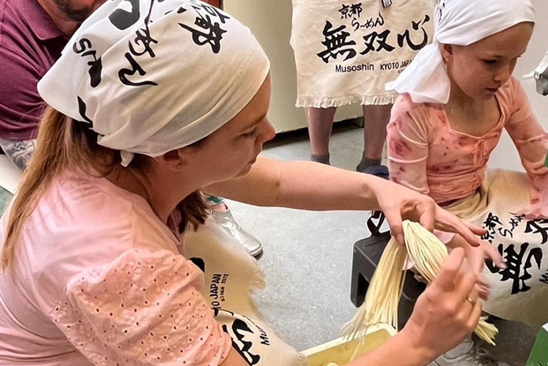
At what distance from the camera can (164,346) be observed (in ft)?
2.61

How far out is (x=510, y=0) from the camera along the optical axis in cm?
140

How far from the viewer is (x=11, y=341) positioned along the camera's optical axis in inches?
37.0

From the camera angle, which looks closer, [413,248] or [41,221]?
[41,221]

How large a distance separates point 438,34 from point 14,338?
3.70 ft

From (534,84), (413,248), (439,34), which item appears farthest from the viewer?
(534,84)

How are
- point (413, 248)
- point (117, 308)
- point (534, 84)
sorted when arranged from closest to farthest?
point (117, 308)
point (413, 248)
point (534, 84)

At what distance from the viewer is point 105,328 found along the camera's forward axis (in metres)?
0.79

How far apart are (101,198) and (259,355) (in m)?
0.43

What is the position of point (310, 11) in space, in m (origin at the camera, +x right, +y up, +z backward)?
(0.12, 0.57, -2.12)

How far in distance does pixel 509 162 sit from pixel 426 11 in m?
0.60

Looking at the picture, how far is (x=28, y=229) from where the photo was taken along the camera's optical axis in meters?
0.87

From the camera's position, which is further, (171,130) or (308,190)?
(308,190)

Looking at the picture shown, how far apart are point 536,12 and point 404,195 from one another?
1201 millimetres

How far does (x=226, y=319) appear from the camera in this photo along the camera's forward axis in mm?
1143

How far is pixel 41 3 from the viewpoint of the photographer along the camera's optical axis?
1.50m

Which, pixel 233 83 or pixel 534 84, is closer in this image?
pixel 233 83

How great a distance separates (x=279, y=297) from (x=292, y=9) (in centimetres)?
111

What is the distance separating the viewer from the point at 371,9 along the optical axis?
2102 mm

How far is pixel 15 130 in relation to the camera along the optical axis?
1402mm

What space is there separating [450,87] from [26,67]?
978 millimetres

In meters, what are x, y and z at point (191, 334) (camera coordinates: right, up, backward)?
(-0.10, -0.19, -0.81)

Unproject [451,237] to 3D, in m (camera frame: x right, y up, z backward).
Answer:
(0.37, -0.11, -1.31)
